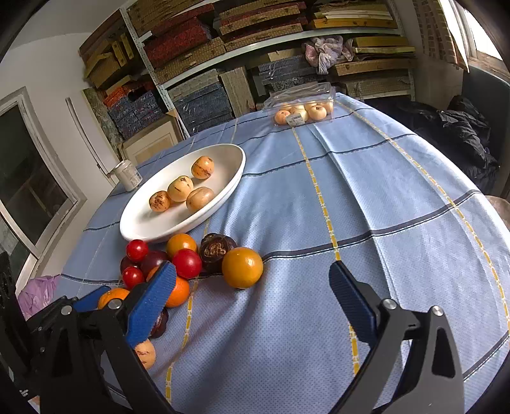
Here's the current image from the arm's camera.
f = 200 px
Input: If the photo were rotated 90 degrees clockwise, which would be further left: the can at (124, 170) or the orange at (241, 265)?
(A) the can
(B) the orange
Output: (B)
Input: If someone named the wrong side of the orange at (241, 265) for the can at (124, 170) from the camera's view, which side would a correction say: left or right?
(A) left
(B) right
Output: (A)
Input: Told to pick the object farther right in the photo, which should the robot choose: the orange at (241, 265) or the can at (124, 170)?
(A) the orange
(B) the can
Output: (A)
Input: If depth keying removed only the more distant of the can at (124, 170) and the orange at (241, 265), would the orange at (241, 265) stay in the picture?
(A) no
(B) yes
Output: (B)
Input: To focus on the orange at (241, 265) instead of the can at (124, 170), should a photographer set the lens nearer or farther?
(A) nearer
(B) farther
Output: (A)
